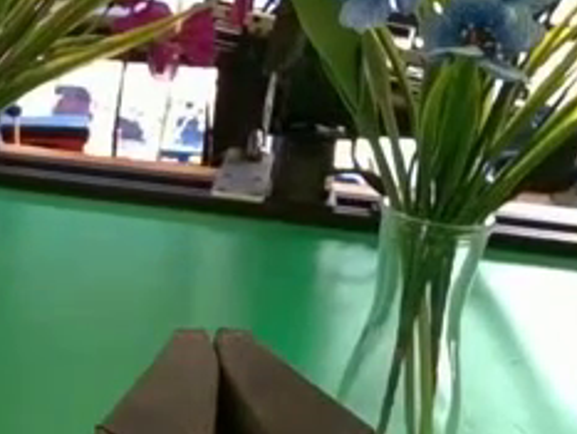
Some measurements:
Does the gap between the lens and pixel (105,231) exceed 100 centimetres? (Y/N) N
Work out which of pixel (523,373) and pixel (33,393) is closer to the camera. pixel (33,393)
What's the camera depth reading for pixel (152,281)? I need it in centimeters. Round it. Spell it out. sixty centimetres
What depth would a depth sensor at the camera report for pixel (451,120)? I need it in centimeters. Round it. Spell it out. twenty-nine centimetres
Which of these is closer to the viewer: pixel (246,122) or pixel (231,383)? pixel (231,383)
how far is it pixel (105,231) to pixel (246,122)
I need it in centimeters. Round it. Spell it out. forty-nine centimetres
